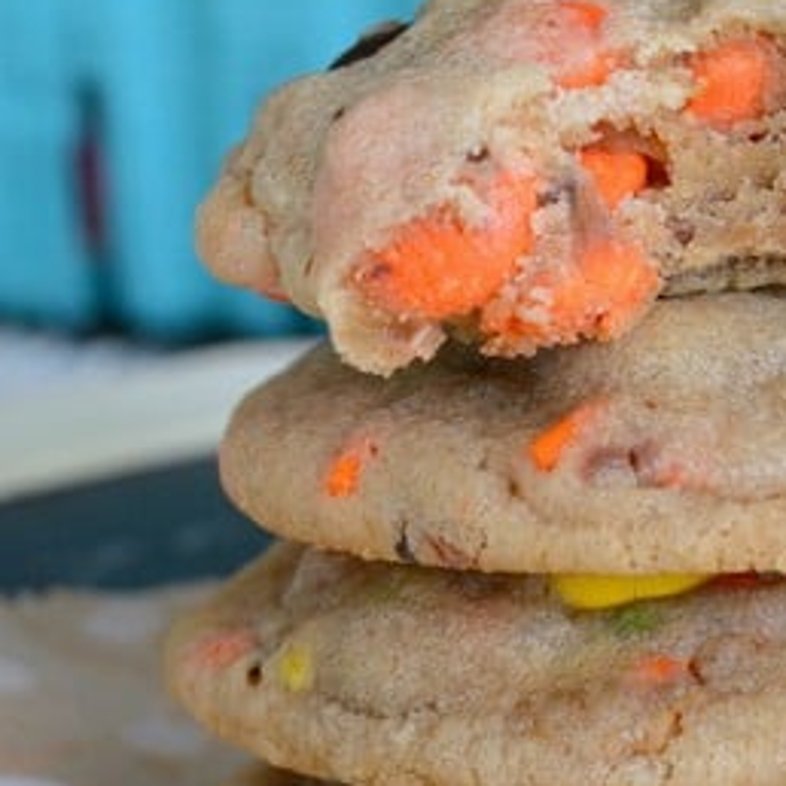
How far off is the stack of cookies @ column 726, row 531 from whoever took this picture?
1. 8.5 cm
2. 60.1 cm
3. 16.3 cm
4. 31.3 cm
4.
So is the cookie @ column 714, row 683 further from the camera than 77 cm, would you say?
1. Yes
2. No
2.
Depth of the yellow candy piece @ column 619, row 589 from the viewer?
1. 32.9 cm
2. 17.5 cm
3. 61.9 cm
1.
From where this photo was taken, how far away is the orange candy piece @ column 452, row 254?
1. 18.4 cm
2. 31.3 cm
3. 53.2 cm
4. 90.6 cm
2.
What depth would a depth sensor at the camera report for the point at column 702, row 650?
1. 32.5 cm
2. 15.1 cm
1.
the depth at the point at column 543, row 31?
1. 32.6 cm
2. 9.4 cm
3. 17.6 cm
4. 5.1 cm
1.
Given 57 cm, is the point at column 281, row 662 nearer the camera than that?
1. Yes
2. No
1.
